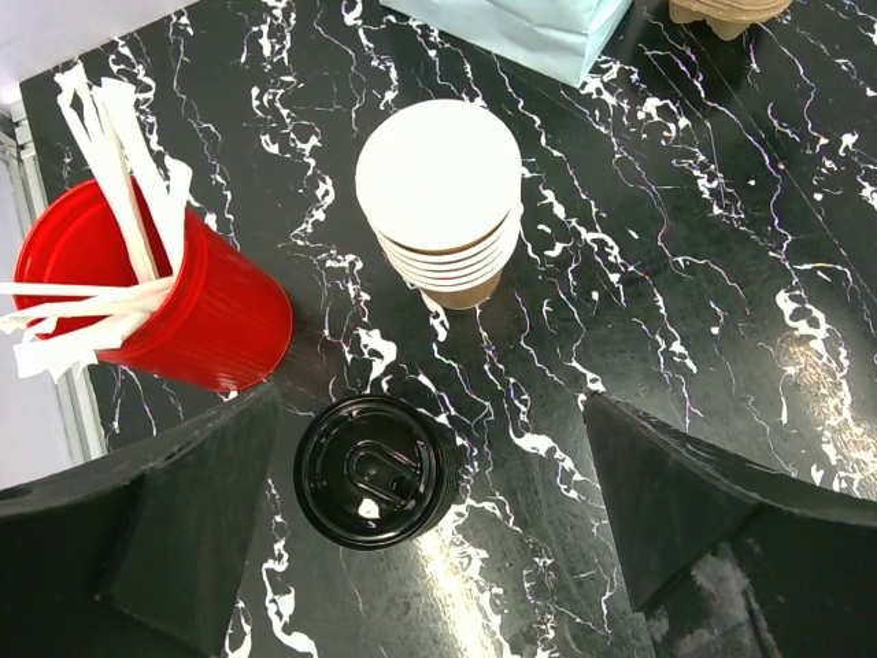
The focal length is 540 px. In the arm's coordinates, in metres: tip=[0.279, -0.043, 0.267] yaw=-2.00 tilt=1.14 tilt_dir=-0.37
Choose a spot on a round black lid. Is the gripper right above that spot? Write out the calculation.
Round black lid: pixel (377, 470)
Going straight down, the gripper lands at: (480, 454)
Offset right in the image: about -0.060 m
Offset up in the image: about -0.014 m
Image right, in the arm's axes = (cos(yaw), sin(yaw)) = (cos(-2.00), sin(-2.00)) = (-0.416, -0.909)
Image up, in the arm's axes = (-sin(yaw), cos(yaw)) = (0.909, -0.416)
Move = offset right * image right + offset up * image up = -0.060 * (-0.416, -0.909) + (-0.014) * (0.909, -0.416) = (0.012, 0.060) m
New position = tip + move = (0.279, -0.043) + (0.012, 0.060) = (0.291, 0.017) m
Distance to move = sqrt(0.012^2 + 0.060^2) = 0.061 m
Lined up (within 0.02 m)? 0.061 >= 0.02, so no
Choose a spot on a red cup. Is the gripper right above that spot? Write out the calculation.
Red cup: pixel (207, 309)
Going straight down, the gripper lands at: (480, 454)
Offset right in the image: about -0.154 m
Offset up in the image: about 0.077 m
Image right, in the arm's axes = (cos(yaw), sin(yaw)) = (cos(-2.00), sin(-2.00)) = (-0.416, -0.909)
Image up, in the arm's axes = (-sin(yaw), cos(yaw)) = (0.909, -0.416)
Move = offset right * image right + offset up * image up = -0.154 * (-0.416, -0.909) + 0.077 * (0.909, -0.416) = (0.134, 0.108) m
New position = tip + move = (0.279, -0.043) + (0.134, 0.108) = (0.413, 0.065) m
Distance to move = sqrt(0.134^2 + 0.108^2) = 0.172 m
Lined up (within 0.02 m)? 0.172 >= 0.02, so no
